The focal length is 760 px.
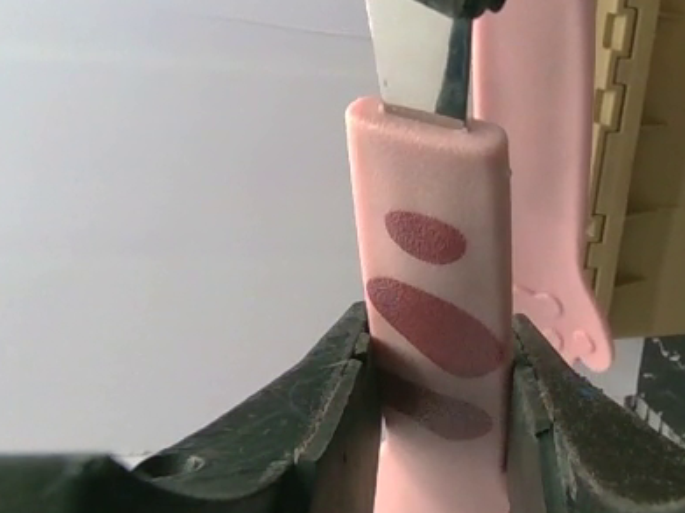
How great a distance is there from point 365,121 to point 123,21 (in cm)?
64.6

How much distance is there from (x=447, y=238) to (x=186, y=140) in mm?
642

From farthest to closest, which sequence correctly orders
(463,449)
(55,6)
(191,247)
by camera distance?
1. (191,247)
2. (55,6)
3. (463,449)

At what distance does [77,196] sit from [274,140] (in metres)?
0.182

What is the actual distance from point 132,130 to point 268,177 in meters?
0.127

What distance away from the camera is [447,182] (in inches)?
3.95

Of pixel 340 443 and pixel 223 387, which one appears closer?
pixel 340 443

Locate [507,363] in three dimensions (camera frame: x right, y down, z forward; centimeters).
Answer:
(2.5, 1.6, 11.3)

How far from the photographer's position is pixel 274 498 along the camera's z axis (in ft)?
0.203

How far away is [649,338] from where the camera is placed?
76.4 cm

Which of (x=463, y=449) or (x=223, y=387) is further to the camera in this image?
(x=223, y=387)

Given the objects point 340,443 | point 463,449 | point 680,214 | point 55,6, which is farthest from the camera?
point 55,6

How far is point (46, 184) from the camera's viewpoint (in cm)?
71.9

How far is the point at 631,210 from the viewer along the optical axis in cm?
52.3

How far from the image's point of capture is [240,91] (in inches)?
28.00

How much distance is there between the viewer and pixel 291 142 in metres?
0.727

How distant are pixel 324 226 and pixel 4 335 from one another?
309 millimetres

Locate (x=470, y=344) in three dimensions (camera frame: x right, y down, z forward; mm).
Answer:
(19, 13, 112)

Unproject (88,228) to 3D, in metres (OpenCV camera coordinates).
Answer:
(-0.228, -0.026, 0.731)

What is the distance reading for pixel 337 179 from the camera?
0.739 m

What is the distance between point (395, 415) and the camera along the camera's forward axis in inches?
4.91

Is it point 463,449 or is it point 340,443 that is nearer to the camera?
point 340,443

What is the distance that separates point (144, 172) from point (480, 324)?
0.650 metres
